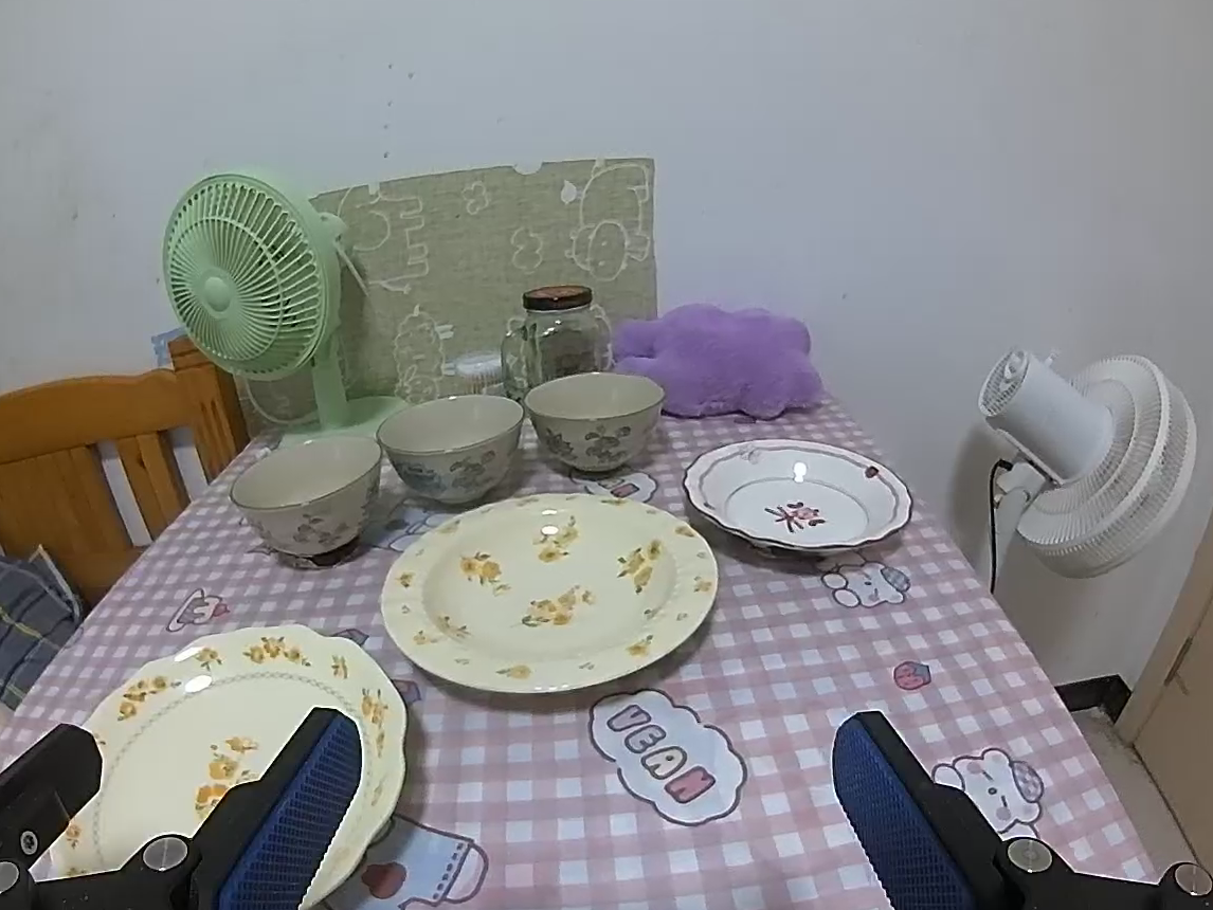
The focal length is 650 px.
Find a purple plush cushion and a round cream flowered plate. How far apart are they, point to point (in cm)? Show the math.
Purple plush cushion: at (714, 361), depth ≈ 66.2 cm
Round cream flowered plate: at (544, 590), depth ≈ 43.2 cm
Difference across the image ≈ 27.4 cm
Depth difference = 66.2 - 43.2 = 23.0 cm
Distance = √(difference across the image² + depth difference²) = √(27.4² + 23.0²) = 35.8 cm
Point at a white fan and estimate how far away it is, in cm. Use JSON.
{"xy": [1097, 486], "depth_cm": 56.8}
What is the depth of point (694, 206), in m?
0.666
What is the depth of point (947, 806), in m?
0.081
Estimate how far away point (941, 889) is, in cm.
7.1
